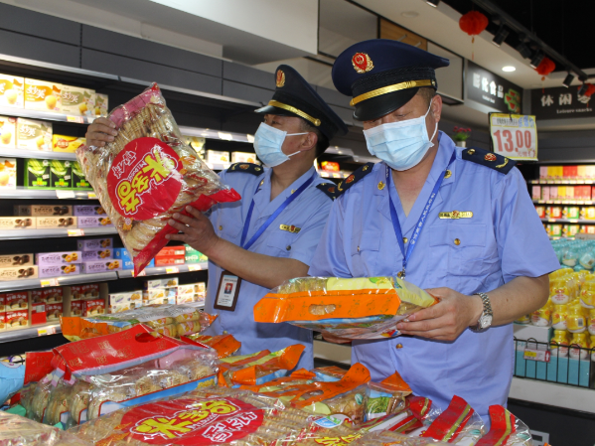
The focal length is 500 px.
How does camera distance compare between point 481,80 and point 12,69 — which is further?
point 481,80

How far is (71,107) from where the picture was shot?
379 cm

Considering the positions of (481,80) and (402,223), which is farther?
(481,80)

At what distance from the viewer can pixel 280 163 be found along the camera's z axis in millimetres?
2147

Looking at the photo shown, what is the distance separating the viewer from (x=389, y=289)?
98 cm

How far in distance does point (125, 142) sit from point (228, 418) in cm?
102

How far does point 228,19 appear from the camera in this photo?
15.8ft

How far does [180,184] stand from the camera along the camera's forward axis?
1.45m

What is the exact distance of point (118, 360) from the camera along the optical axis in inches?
44.2

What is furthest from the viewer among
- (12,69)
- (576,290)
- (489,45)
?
(489,45)

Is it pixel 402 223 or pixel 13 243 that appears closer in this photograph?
pixel 402 223

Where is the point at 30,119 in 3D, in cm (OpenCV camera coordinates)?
(-196, -76, 372)

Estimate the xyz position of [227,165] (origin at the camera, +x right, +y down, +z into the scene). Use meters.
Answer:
(-0.66, -0.55, 4.80)

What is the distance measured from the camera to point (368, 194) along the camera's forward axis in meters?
1.71

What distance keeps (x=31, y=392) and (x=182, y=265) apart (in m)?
3.39

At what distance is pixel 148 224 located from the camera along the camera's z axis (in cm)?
152

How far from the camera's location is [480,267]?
1.48m

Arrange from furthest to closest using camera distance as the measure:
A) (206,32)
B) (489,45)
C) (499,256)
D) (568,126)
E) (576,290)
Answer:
(568,126)
(489,45)
(206,32)
(576,290)
(499,256)

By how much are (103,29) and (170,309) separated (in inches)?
127

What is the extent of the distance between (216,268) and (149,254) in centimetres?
61

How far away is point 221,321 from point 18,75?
2.96 meters

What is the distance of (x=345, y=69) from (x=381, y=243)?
598 millimetres

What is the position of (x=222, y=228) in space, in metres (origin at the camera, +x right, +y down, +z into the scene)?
(-0.33, 0.03, 2.22)
